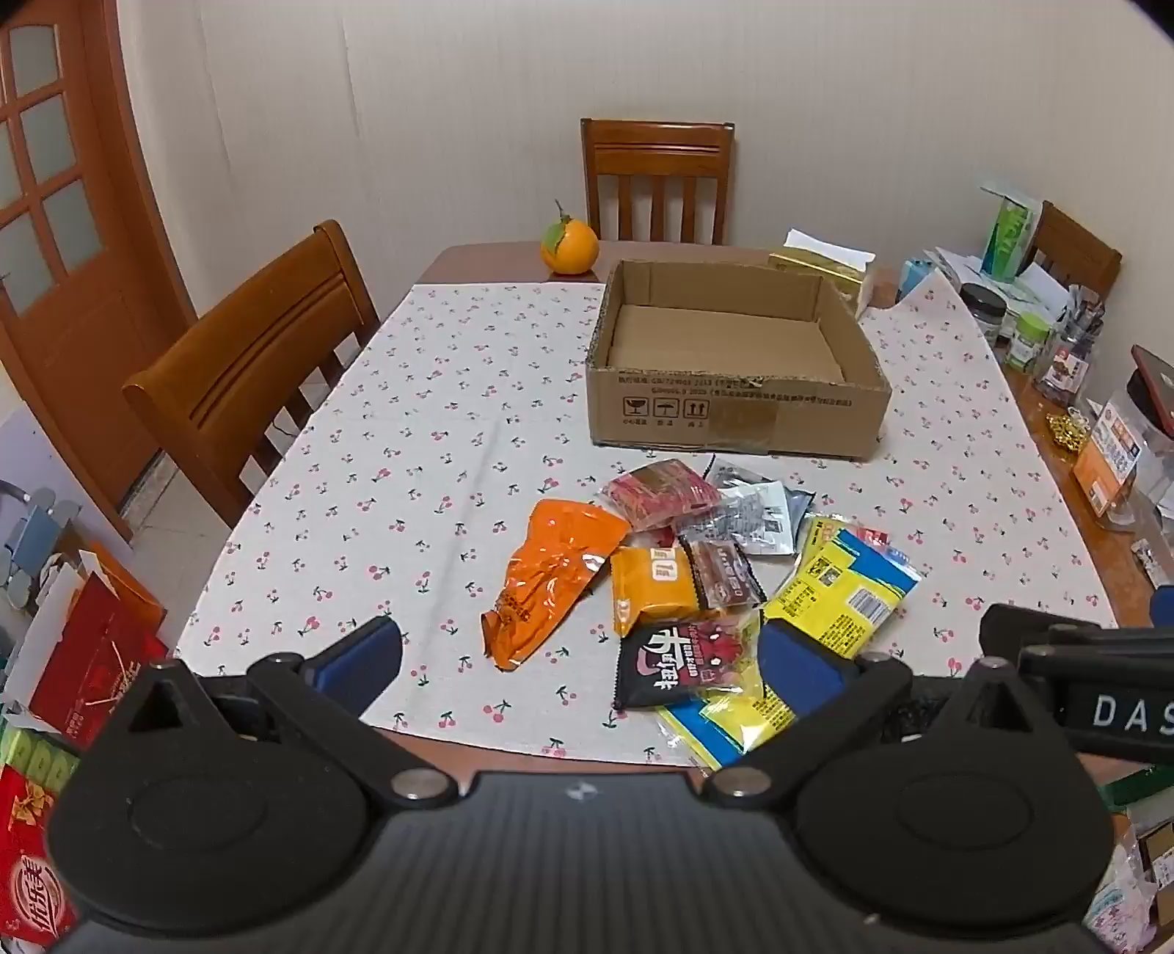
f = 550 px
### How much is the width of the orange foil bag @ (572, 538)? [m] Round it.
From the image, the width of the orange foil bag @ (572, 538) is estimated at 0.05 meters.

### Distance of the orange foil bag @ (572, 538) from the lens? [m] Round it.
The camera's distance to the orange foil bag @ (572, 538) comes out to 0.37 meters.

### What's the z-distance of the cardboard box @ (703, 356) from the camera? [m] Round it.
The distance between the lens and the cardboard box @ (703, 356) is 0.54 meters.

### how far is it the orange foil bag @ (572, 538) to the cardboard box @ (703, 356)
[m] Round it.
The orange foil bag @ (572, 538) and the cardboard box @ (703, 356) are 0.27 meters apart.

